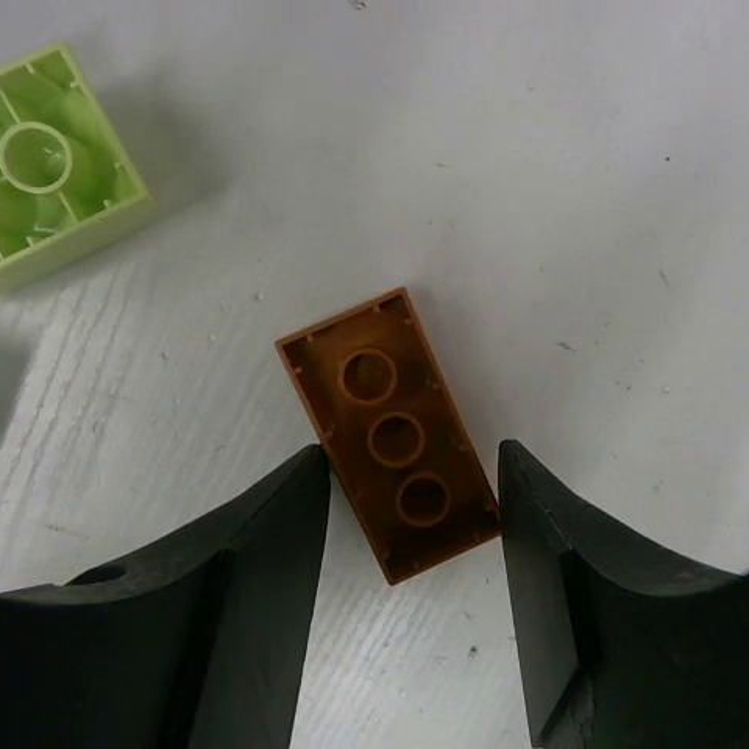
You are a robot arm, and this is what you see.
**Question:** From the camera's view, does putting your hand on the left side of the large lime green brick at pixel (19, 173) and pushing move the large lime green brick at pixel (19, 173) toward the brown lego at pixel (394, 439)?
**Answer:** yes

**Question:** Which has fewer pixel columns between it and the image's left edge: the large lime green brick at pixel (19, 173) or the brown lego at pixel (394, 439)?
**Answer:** the large lime green brick

